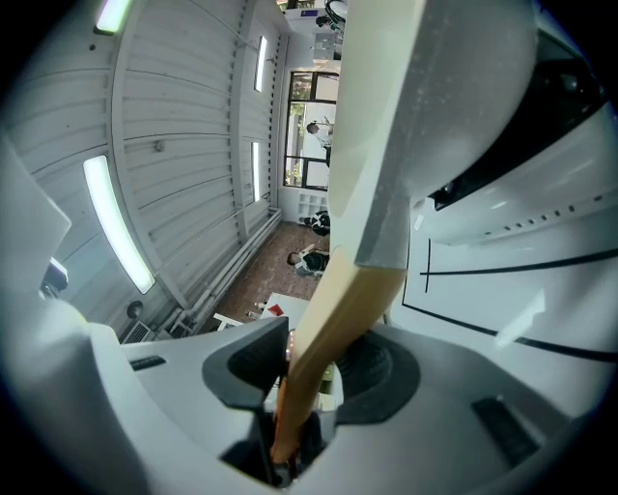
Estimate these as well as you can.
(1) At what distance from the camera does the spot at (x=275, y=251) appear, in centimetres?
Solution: 343.5 cm
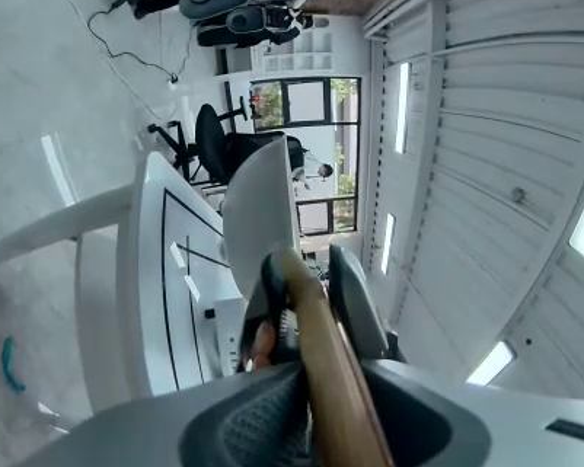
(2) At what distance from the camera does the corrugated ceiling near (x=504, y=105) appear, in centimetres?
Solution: 127.1 cm
